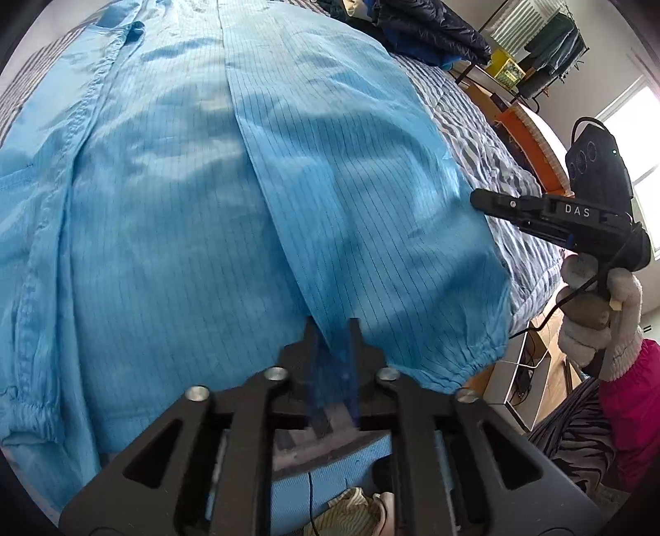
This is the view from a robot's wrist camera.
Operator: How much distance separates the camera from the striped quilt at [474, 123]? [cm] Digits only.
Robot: 31.9
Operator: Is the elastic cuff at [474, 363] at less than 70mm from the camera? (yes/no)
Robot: no
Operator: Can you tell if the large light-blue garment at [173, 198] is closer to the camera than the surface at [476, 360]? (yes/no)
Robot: yes
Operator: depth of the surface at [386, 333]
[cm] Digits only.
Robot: 12.8
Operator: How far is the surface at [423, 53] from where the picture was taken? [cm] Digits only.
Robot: 32.2
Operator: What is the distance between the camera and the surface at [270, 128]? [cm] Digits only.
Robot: 14.9
